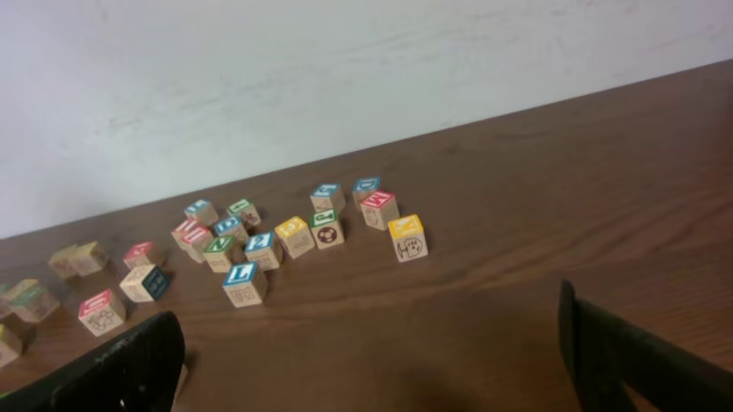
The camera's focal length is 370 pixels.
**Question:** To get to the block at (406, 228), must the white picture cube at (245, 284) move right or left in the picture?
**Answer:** right

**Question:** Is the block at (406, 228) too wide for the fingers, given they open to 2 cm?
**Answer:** yes

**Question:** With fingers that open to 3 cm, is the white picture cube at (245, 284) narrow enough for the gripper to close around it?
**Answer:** no

